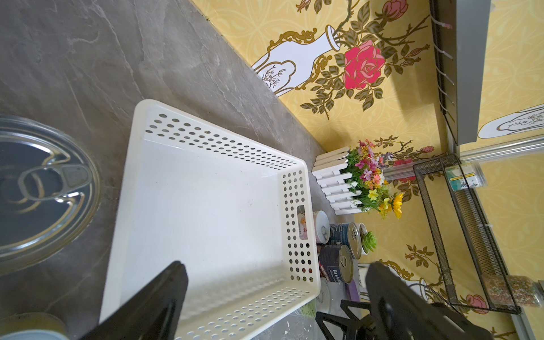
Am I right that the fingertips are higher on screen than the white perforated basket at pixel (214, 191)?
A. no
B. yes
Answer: A. no
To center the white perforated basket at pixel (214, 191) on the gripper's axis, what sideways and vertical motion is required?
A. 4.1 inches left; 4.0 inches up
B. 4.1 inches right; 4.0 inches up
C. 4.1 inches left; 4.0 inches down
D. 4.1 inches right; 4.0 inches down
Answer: C. 4.1 inches left; 4.0 inches down
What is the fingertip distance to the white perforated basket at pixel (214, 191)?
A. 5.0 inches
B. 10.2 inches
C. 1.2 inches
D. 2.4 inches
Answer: B. 10.2 inches
